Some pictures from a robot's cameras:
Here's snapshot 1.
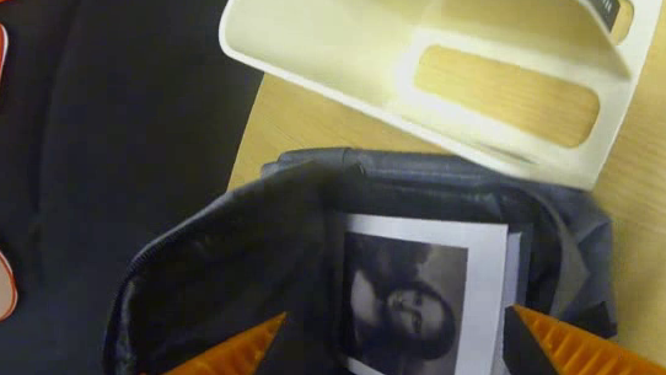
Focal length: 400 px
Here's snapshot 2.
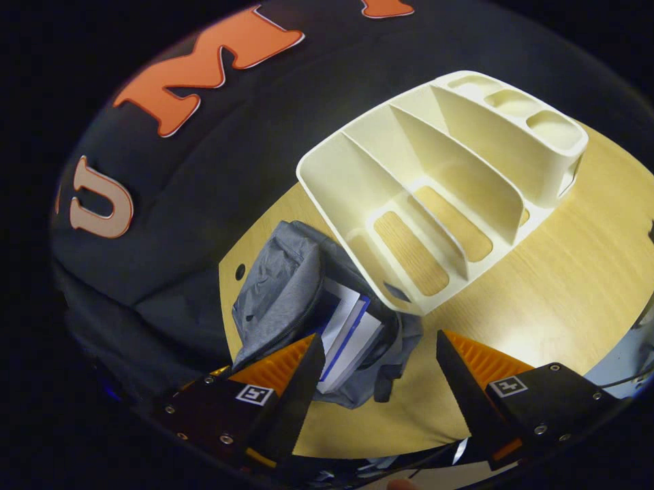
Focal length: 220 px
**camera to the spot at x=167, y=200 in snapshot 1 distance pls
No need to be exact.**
58 centimetres

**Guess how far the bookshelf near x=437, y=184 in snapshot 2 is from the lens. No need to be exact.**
32 centimetres

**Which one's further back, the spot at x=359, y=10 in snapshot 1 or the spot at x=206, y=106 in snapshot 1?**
the spot at x=206, y=106 in snapshot 1

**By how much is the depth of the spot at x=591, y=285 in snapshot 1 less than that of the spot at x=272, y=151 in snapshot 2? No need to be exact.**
28 centimetres

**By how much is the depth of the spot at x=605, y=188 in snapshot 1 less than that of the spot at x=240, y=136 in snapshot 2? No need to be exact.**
19 centimetres

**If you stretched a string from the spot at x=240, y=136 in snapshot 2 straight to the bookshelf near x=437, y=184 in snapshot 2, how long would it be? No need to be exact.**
42 centimetres

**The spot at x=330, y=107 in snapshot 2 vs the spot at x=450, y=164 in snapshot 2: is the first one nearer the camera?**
nope

